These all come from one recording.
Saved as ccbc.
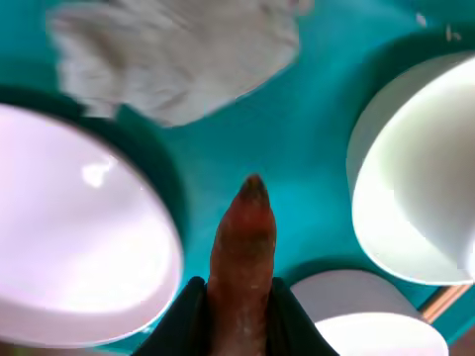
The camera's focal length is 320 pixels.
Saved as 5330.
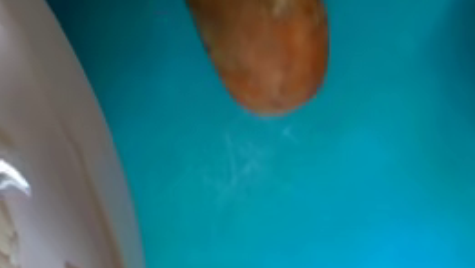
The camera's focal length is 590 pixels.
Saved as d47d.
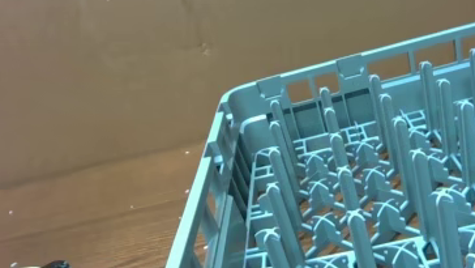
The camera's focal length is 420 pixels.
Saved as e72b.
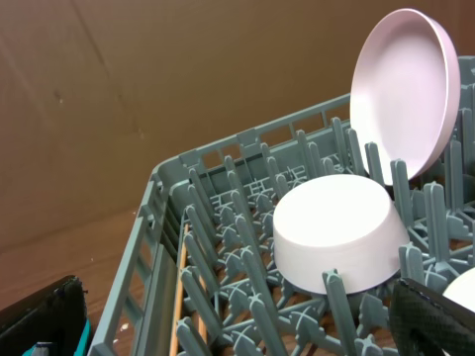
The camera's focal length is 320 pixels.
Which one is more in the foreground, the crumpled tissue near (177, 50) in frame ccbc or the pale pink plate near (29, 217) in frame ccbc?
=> The crumpled tissue.
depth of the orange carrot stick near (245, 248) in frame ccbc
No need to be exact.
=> 78 mm.
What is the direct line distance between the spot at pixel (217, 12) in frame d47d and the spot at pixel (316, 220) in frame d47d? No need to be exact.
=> 335 mm.
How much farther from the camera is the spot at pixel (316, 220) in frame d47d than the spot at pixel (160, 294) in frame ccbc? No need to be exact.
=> 139 mm.
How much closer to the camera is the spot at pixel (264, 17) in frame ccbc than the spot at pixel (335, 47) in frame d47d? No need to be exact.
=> 436 mm.
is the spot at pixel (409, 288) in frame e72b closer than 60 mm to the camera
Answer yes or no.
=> No.
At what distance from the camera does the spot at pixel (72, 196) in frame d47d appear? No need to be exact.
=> 647 mm.
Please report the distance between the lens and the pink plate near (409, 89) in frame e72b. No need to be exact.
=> 354 mm.
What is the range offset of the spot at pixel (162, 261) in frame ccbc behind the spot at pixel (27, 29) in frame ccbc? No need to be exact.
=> 68 mm.
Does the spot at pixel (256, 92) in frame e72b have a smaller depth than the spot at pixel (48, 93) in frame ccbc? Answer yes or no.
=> No.
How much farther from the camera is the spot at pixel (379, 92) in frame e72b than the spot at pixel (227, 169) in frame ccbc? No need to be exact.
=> 214 mm.
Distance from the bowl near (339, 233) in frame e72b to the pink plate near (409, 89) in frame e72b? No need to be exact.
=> 212 mm.
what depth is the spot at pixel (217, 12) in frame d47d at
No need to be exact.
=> 578 mm.
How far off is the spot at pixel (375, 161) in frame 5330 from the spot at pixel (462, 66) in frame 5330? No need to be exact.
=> 33 mm.
